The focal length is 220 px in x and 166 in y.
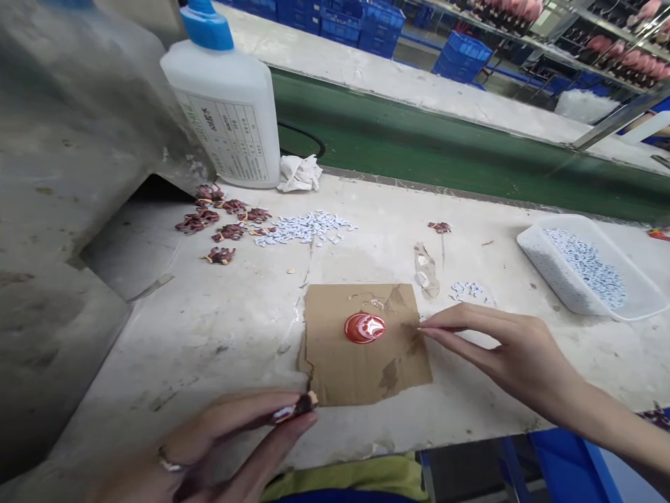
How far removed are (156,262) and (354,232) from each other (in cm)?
21.4

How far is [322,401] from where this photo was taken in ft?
0.612

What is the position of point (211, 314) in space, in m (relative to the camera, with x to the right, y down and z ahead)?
(-0.113, 0.078, 0.219)

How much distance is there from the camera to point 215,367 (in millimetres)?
197

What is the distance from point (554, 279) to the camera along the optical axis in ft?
0.935

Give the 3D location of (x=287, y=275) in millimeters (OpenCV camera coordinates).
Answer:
(-50, 35, 249)

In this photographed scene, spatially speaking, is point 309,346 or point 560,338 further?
point 560,338

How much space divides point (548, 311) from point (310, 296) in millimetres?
337

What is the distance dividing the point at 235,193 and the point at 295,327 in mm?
227

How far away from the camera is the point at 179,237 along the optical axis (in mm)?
255

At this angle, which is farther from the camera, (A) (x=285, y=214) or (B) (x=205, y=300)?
(A) (x=285, y=214)

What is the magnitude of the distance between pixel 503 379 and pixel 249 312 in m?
0.230

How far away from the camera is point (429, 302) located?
0.253 m

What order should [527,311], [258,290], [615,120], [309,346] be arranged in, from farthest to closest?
1. [615,120]
2. [527,311]
3. [258,290]
4. [309,346]

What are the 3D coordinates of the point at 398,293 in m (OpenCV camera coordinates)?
(0.078, 0.066, 0.251)

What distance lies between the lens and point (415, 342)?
222 mm

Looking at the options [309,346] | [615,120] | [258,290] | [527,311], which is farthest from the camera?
[615,120]

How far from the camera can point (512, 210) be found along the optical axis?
1.245ft

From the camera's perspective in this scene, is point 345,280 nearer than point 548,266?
Yes

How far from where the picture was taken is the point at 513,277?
0.295m

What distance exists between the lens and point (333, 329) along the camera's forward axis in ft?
0.722

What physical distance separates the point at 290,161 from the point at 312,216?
0.092m

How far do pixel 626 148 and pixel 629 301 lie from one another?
1.318 m
